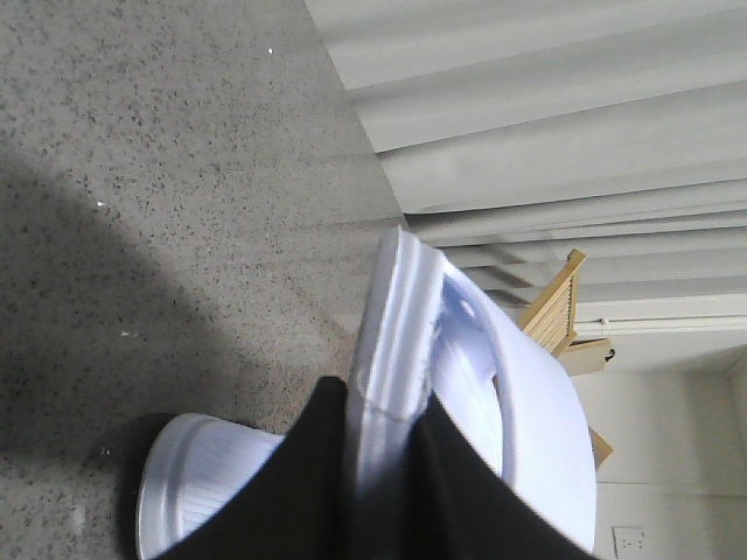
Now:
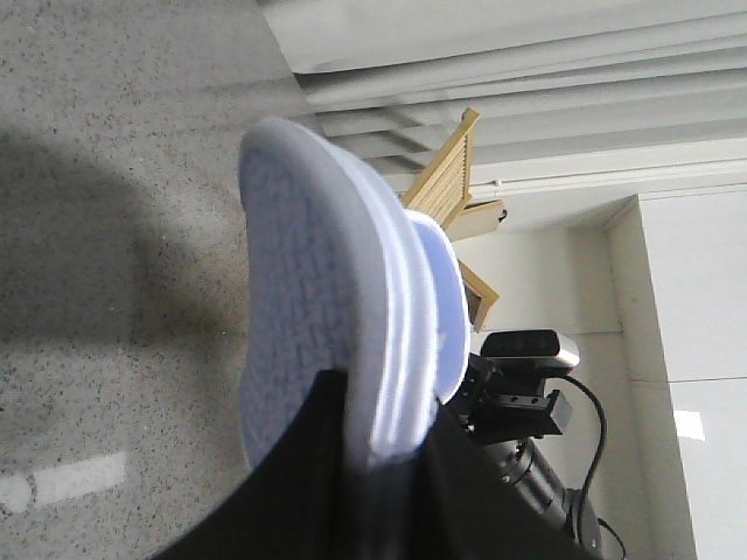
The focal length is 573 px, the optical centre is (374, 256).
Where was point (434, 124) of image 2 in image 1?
[538, 261]
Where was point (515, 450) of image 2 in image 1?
out of view
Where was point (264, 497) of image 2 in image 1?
on the gripper
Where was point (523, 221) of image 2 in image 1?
[632, 361]
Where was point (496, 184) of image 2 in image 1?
[603, 323]
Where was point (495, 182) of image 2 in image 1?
[602, 320]
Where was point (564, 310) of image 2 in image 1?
[681, 465]
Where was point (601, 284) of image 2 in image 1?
[726, 438]
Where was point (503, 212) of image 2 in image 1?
[611, 352]
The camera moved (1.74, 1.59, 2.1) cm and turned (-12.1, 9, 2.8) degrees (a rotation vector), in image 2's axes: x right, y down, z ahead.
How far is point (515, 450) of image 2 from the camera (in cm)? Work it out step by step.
Match in image 1: out of view, so can't triangulate
Depth by eye ≈ 38.2 cm
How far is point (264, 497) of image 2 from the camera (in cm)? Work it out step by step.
Match in image 1: it moves with the camera, so can't triangulate
Depth by eye ≈ 7.2 cm
